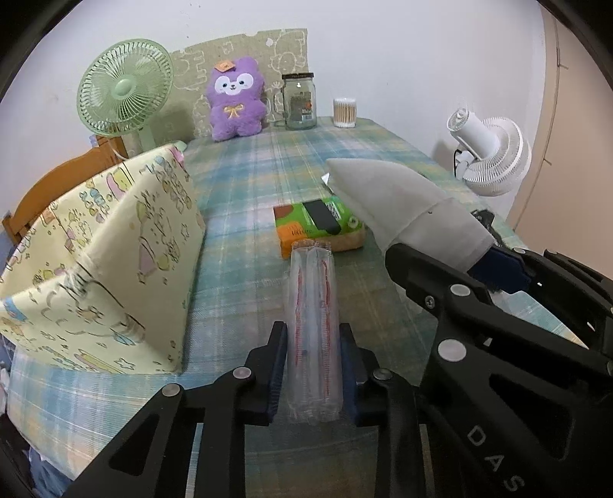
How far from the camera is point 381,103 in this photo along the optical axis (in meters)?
0.545

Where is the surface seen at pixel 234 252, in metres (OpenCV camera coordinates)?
(-0.066, -0.014, 0.203)

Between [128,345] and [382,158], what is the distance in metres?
0.393

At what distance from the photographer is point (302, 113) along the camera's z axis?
448 mm

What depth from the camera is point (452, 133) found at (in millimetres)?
497

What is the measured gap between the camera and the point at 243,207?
254 millimetres

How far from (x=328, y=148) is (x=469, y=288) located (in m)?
0.378

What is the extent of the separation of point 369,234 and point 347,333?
0.125 meters

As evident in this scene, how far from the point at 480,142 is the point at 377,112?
1.049 ft

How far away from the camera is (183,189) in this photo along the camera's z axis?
169 millimetres

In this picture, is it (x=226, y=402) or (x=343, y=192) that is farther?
(x=343, y=192)

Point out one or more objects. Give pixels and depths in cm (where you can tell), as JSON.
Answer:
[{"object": "yellow fabric bin", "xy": [107, 264], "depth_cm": 7.3}, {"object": "orange-green pack", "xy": [318, 226], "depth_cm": 18.2}, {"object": "clear plastic packet", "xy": [313, 326]}]

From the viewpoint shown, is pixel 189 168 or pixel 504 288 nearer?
pixel 504 288

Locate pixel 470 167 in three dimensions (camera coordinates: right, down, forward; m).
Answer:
(0.494, -0.306, 0.548)

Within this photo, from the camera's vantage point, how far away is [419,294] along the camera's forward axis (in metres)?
0.082

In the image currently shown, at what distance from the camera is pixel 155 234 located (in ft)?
0.388

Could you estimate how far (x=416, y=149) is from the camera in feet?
1.262

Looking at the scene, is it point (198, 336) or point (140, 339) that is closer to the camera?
point (140, 339)
